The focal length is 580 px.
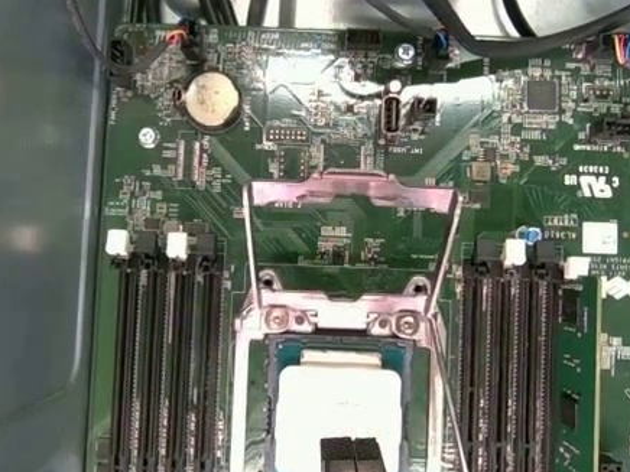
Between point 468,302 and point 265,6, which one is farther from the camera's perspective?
point 265,6

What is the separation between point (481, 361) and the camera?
0.20 m

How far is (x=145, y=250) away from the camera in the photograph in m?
0.19

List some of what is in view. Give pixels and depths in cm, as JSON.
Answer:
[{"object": "motherboard socket", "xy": [252, 409], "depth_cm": 20.6}, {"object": "cpu", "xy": [335, 400], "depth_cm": 20.0}]

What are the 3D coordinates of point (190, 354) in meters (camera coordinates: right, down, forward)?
(-0.045, 0.042, 0.207)

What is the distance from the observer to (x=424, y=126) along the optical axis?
21.2 cm

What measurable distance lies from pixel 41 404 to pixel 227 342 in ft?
0.21

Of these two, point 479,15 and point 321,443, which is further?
point 479,15

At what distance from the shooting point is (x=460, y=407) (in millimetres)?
206

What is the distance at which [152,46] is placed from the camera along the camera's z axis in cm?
21.4

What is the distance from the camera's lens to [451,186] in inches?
8.28

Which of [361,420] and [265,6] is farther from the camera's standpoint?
[265,6]

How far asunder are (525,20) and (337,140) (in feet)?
0.28

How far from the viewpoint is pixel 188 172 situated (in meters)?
0.21

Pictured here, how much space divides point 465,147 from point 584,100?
1.91 inches

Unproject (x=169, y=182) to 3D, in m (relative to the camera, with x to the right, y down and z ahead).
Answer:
(-0.054, -0.020, 0.212)

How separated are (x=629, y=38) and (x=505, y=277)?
93mm

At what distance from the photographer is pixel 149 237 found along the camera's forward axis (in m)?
0.19
